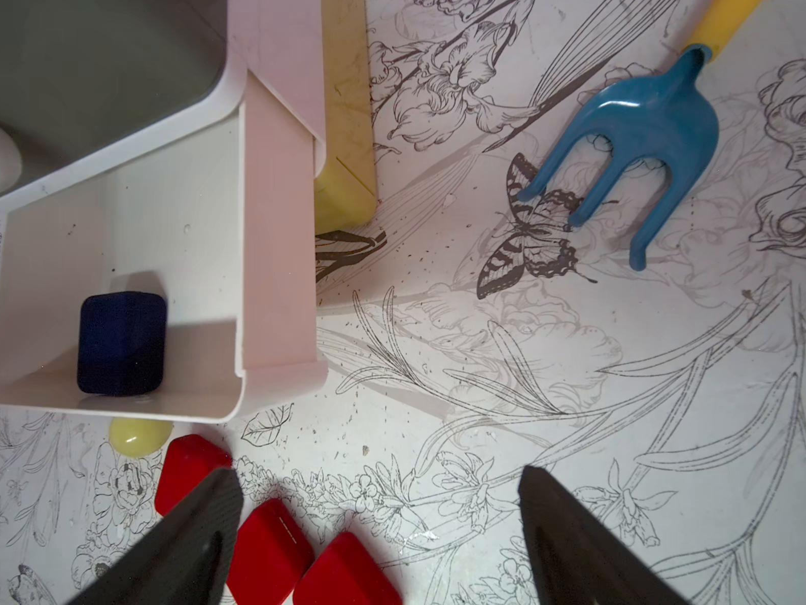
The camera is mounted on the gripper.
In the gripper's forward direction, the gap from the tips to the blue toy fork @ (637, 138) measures 0.148 metres.
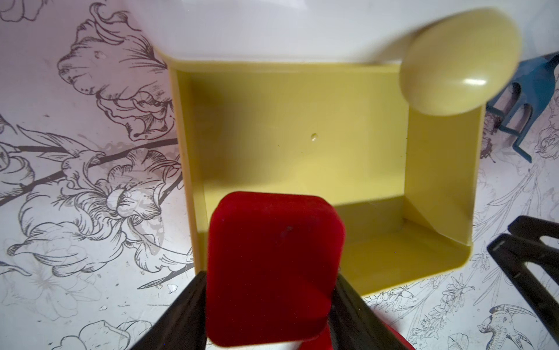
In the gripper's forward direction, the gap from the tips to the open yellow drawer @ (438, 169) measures 0.079 metres.
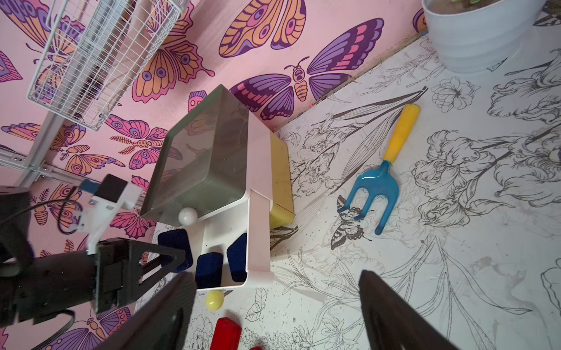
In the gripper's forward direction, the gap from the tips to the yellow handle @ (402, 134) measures 0.257 metres.
